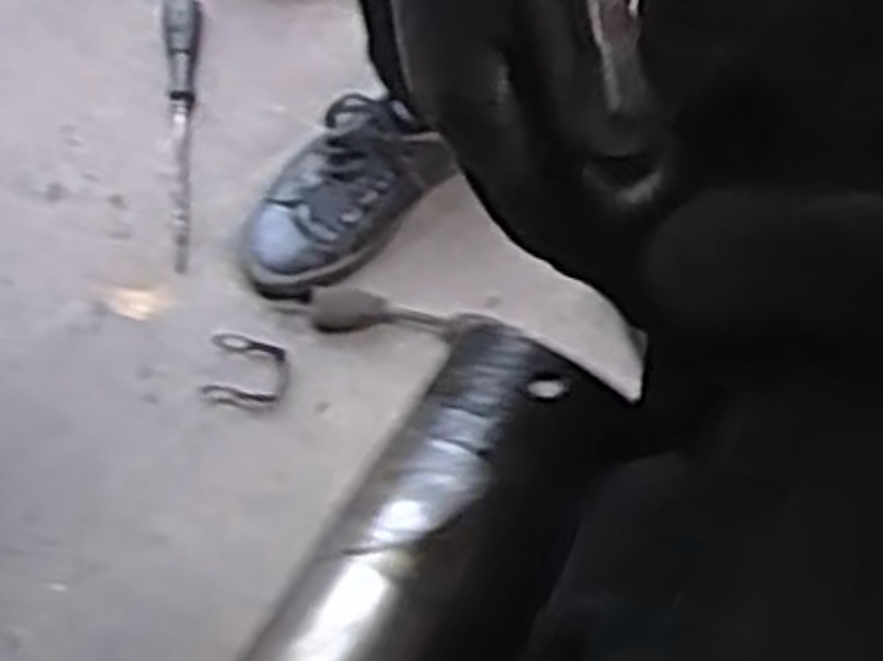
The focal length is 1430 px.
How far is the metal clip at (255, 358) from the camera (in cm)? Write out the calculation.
Endpoints: (212, 345), (291, 363)
Actual size ≈ 5.9 cm
Size in pixels = √((291 - 212)² + (363 - 345)²) = 81 px
Depth = focal length · actual size / size in pixels = 1430 · 5.9 / 81 = 104.2 cm
